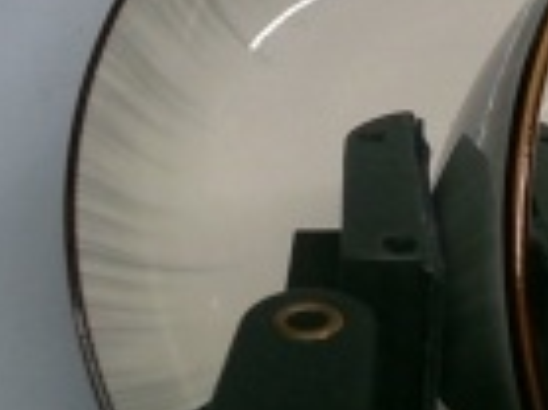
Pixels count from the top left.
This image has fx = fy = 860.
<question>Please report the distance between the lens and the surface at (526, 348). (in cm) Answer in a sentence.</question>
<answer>From the lens, the surface at (526, 348) is about 7.2 cm away.</answer>
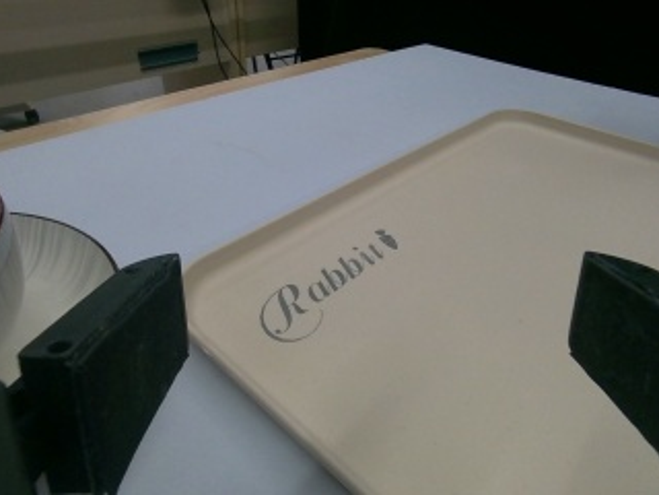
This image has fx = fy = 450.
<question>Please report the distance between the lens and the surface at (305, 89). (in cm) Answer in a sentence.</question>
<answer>From the lens, the surface at (305, 89) is about 47.9 cm away.</answer>
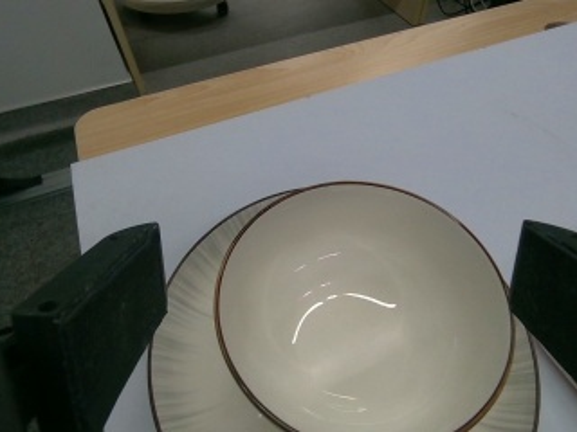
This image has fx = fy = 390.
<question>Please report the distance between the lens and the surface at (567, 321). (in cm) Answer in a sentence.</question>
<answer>From the lens, the surface at (567, 321) is about 7.7 cm away.</answer>
